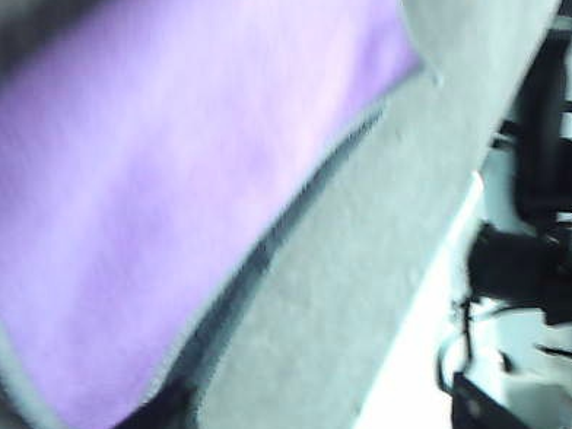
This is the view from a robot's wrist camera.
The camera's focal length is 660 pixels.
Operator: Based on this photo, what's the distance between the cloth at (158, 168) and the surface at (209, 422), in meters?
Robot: 0.115 meters
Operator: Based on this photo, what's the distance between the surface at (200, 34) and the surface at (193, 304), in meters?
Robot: 0.085 meters
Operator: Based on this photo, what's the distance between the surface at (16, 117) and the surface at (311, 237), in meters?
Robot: 0.178 meters
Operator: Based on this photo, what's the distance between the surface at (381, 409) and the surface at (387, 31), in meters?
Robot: 0.234 meters
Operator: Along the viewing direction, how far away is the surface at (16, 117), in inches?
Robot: 5.8 inches
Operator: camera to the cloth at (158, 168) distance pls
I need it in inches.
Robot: 7.5 inches
